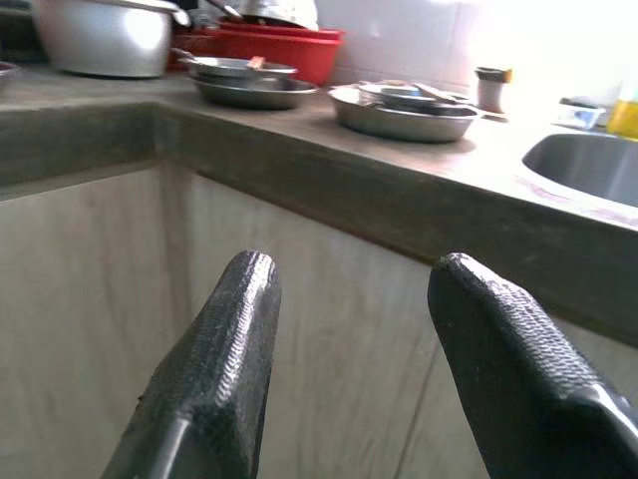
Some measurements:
**Question:** How far back from the lens is the surface at (413, 50), in millimeters? Reply in plain English.
**Answer:** It's about 882 mm away.

**Question:** Which one's nearer, the surface at (581, 44) or the surface at (536, 366)? Reply in plain English.
**Answer:** Closer: the surface at (536, 366)

**Question:** What is the distance between the camera and the surface at (210, 262), in millimeters? Reply in plain English.
**Answer:** 644 mm.

**Question:** The surface at (22, 230) and the surface at (264, 27): which is further from the camera? Reply in plain English.
**Answer:** The more distant is the surface at (264, 27).

**Question:** 1000 mm: is the surface at (160, 35) farther than that from the camera?
**Answer:** No

